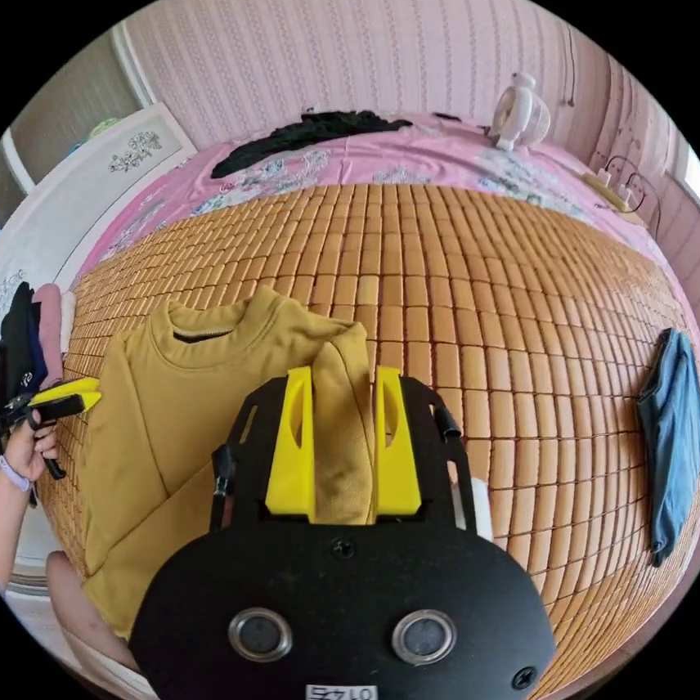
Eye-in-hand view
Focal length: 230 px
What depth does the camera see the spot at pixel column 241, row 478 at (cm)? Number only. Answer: 6.0
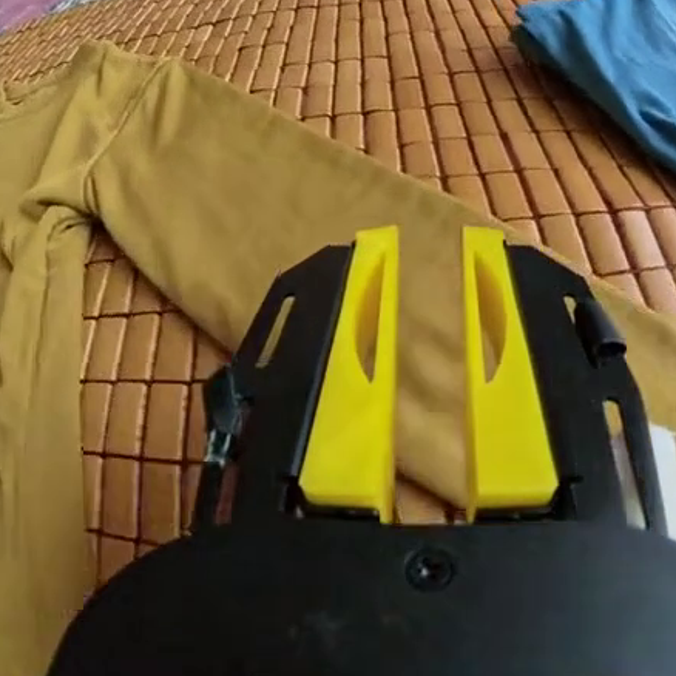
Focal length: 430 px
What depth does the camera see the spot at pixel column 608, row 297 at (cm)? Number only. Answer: 20.0
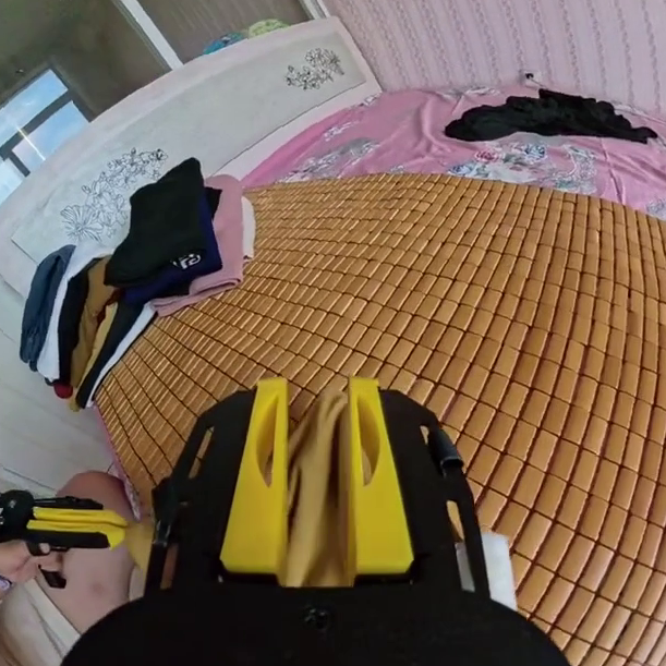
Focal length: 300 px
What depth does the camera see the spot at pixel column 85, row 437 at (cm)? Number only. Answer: 108.5
